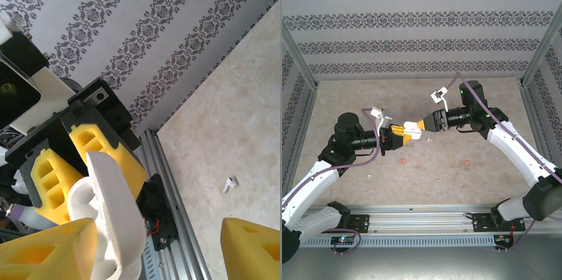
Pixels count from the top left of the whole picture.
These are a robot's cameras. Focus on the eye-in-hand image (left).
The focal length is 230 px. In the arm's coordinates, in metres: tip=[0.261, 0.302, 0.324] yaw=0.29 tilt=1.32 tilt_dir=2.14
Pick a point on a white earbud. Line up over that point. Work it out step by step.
White earbud: at (229, 184)
Where the gripper would land: (159, 229)
Error right in the image ≈ -0.115 m (measured in the arm's xy plane; from this camera angle, the point appears right of the landing spot)
Error up in the image ≈ 0.200 m
Image right, in the arm's axes = (cos(yaw), sin(yaw)) = (cos(0.29), sin(0.29)) = (0.958, 0.286)
Image up, in the arm's axes = (-sin(yaw), cos(yaw)) = (-0.286, 0.958)
Move = error right × image right + error up × image up = -0.115 × (0.958, 0.286) + 0.200 × (-0.286, 0.958) = (-0.167, 0.159) m
New position = tip + move = (0.261, 0.302) + (-0.167, 0.159) = (0.094, 0.461) m
Length of the move = √((-0.167)² + 0.159²) = 0.231 m
Lined up to begin with (within 0.02 m)? 0.231 ≥ 0.02, so no
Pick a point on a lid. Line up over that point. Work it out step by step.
Lid: at (117, 216)
Where the gripper would land: (159, 229)
Error right in the image ≈ -0.007 m
Error up in the image ≈ 0.003 m
Image right, in the arm's axes = (cos(yaw), sin(yaw)) = (cos(0.29), sin(0.29)) = (0.958, 0.286)
Image up, in the arm's axes = (-sin(yaw), cos(yaw)) = (-0.286, 0.958)
Move = error right × image right + error up × image up = -0.007 × (0.958, 0.286) + 0.003 × (-0.286, 0.958) = (-0.008, 0.001) m
New position = tip + move = (0.261, 0.302) + (-0.008, 0.001) = (0.253, 0.303) m
Length of the move = √((-0.008)² + 0.001²) = 0.008 m
Lined up to begin with (within 0.02 m)? 0.008 < 0.02, so yes
